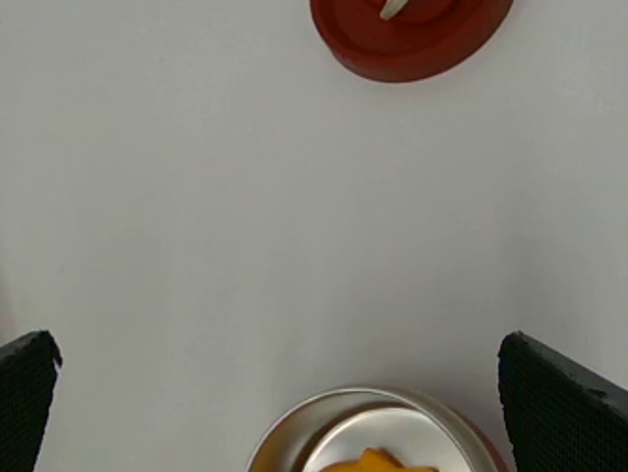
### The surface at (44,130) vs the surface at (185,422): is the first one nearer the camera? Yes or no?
no

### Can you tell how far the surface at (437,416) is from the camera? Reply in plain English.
The camera is 30.2 cm from the surface at (437,416).

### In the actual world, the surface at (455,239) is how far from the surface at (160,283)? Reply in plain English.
roughly 17.8 cm

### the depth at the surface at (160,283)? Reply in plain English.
Roughly 43.7 cm from the viewpoint.

